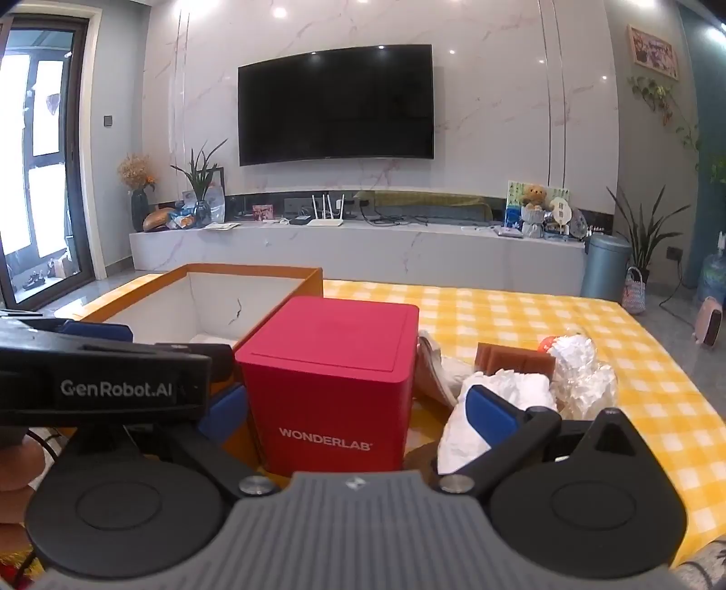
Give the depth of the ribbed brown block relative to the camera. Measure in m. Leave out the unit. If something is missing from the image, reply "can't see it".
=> 0.29
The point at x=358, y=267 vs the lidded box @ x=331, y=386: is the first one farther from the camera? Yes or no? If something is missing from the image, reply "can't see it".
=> yes
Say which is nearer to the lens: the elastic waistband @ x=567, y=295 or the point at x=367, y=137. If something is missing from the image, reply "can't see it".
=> can't see it
